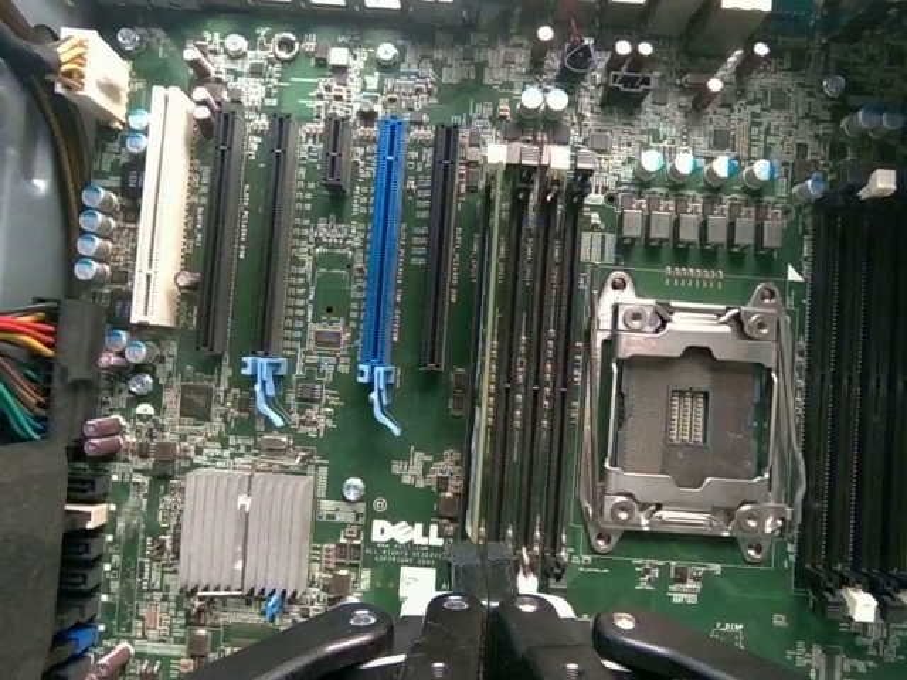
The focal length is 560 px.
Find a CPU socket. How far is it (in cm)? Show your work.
Position in the image: (685, 400)
Edges: (686, 533), (695, 304)
Size in the image = sqrt((695 - 686)^2 + (533 - 304)^2) = 229 px
Actual size: about 8.4 cm
Distance from the camera = focal length * actual size / size in the image = 560 * 8.4 / 229 = 20.5 cm
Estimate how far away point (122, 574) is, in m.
0.21
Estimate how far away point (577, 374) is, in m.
0.21
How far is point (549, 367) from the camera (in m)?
0.21
